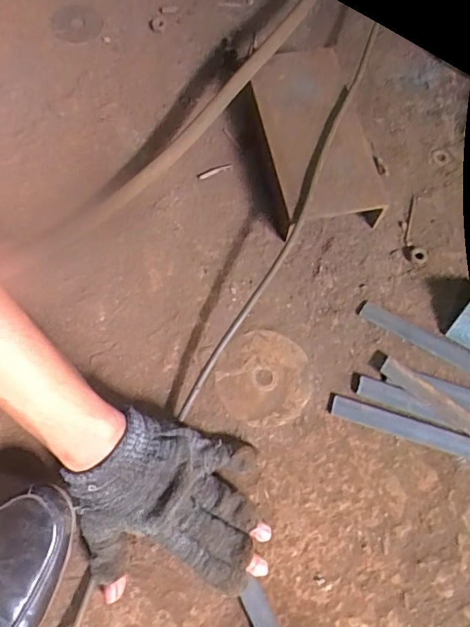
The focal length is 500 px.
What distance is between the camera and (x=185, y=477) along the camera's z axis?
0.39 metres

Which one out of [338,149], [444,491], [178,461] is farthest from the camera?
[338,149]

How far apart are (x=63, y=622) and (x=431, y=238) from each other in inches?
19.82

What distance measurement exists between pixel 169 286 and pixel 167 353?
0.07 metres

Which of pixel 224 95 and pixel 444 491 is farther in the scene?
pixel 224 95

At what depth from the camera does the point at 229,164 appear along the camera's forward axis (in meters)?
0.57

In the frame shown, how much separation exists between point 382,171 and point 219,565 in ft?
1.44

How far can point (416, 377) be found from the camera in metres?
0.47

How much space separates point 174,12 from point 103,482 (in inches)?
24.67

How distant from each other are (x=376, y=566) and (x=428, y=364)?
0.622 ft

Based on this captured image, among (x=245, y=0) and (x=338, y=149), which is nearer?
(x=338, y=149)

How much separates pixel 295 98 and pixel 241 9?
232 millimetres

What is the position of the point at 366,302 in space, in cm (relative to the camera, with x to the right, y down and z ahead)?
(13.5, -1.1, 51.1)

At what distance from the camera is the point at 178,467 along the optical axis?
1.310ft

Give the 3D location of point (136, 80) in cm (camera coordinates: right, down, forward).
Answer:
(-12.2, -28.9, 62.1)

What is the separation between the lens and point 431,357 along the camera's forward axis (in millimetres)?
490

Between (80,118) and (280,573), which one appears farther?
(80,118)

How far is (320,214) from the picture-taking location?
48.9 centimetres

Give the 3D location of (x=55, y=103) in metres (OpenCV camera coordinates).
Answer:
(-0.210, -0.246, 0.585)

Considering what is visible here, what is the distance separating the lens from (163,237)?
1.739 feet

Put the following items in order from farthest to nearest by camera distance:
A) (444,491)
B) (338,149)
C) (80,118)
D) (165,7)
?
1. (165,7)
2. (80,118)
3. (338,149)
4. (444,491)

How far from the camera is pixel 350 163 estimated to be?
20.61 inches

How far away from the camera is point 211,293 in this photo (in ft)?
1.65
